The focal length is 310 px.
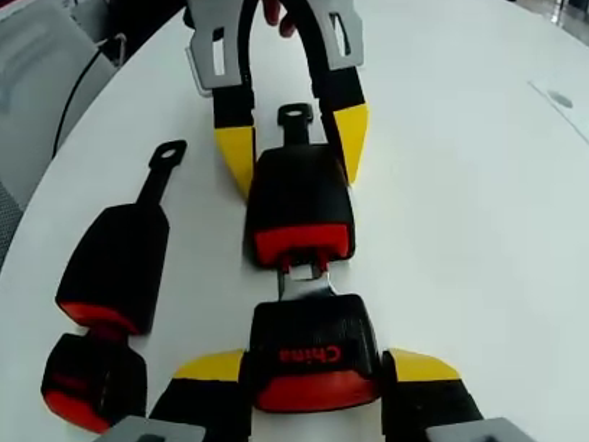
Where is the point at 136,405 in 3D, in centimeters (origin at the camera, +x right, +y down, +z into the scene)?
(-7.0, 8.0, 10.2)

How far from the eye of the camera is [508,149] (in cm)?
19.9

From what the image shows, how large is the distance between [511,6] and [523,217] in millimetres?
1101

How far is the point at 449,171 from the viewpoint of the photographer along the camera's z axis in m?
0.188

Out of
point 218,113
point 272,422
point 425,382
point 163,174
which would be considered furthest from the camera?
point 163,174

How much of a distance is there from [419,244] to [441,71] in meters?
0.245

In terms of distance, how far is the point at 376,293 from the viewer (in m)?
0.141

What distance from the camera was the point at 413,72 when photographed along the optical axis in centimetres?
28.5

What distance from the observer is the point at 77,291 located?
11.8cm

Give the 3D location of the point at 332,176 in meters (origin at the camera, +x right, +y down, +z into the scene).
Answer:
(0.020, -0.023, 0.156)

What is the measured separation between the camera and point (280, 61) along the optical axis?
0.320 meters

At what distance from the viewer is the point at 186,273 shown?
0.515 ft

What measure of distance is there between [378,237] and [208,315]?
0.097 metres

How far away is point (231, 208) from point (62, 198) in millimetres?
168

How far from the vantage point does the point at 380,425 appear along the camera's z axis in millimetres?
102

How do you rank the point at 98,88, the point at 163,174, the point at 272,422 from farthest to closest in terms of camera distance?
the point at 98,88 → the point at 163,174 → the point at 272,422

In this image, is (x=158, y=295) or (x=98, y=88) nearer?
(x=158, y=295)

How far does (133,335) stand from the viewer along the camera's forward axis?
13.3cm

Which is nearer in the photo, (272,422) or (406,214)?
(272,422)

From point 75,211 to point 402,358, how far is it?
0.792 feet

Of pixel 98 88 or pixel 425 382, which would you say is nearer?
pixel 425 382

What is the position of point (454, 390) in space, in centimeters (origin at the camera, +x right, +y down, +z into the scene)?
(4.6, 4.9, 7.0)

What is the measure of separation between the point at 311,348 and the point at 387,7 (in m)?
0.626
